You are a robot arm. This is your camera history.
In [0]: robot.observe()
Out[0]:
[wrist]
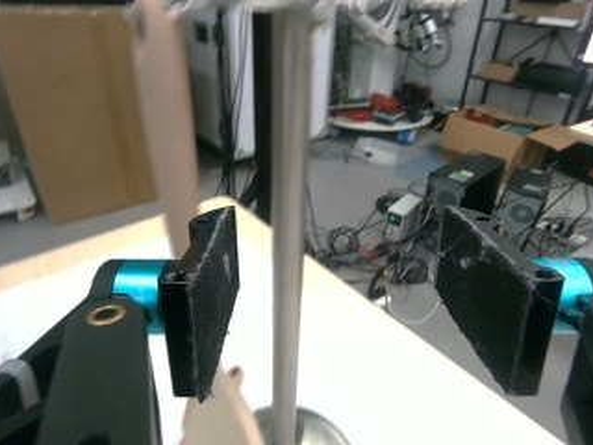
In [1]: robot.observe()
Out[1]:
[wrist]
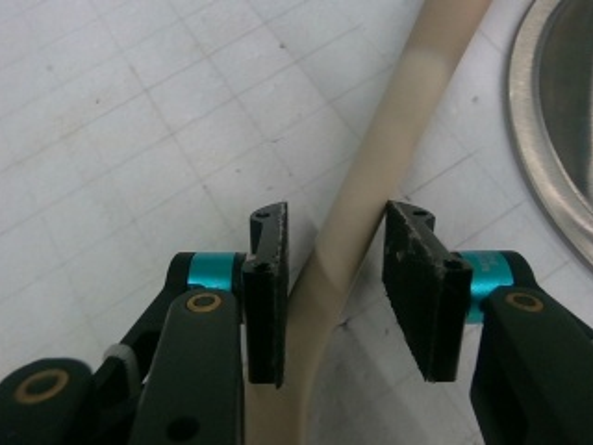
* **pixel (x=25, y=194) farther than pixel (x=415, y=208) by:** 4 cm.
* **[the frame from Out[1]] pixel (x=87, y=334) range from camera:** 11 cm.
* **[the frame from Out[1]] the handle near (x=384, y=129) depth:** 10 cm.
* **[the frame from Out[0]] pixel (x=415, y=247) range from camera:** 174 cm.
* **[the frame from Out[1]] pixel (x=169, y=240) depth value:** 12 cm.
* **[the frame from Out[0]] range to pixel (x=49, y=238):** 175 cm.
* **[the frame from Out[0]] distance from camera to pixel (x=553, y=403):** 115 cm.
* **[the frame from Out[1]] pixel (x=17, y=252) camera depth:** 12 cm.
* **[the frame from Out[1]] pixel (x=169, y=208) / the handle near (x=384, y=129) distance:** 7 cm.
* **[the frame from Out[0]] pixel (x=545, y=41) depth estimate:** 258 cm.
